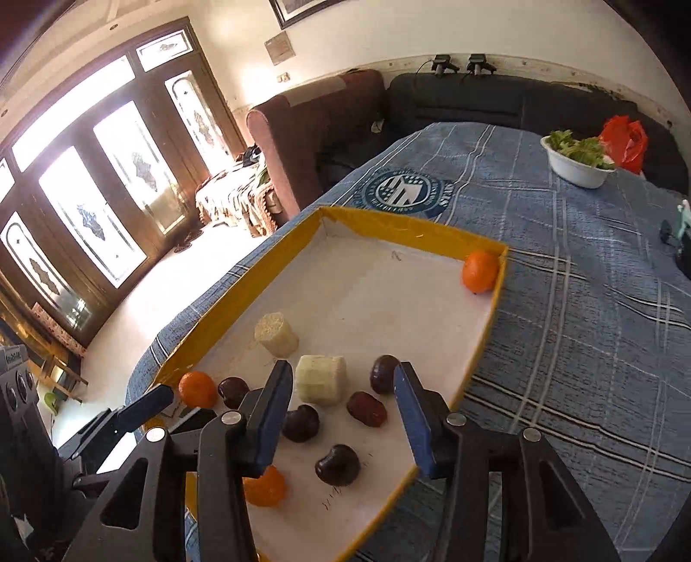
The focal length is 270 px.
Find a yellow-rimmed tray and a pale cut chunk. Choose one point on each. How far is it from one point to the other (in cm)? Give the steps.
Yellow-rimmed tray: at (441, 236), depth: about 24.5 cm
Pale cut chunk: at (321, 379), depth: about 18.0 cm
Gap in the image plane: about 16.3 cm
Depth gap = 24.5 - 18.0 = 6.5 cm
Distance = sqrt(gap in the image plane^2 + depth gap^2) = sqrt(16.3^2 + 6.5^2) = 17.5 cm
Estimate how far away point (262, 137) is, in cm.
111.7
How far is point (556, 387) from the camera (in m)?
0.147
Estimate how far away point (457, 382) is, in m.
0.179
